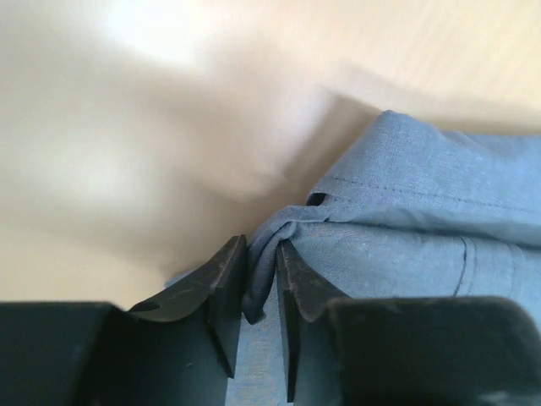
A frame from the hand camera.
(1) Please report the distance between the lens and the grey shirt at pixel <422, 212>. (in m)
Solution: about 0.148 meters
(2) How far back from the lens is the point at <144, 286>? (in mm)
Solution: about 155 millimeters
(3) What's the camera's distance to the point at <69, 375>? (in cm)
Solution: about 3.4 centimeters
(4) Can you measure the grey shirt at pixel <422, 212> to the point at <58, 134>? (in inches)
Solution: about 6.1 inches
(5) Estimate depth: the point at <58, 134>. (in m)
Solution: about 0.128 meters
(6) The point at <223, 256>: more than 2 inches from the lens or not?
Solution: yes
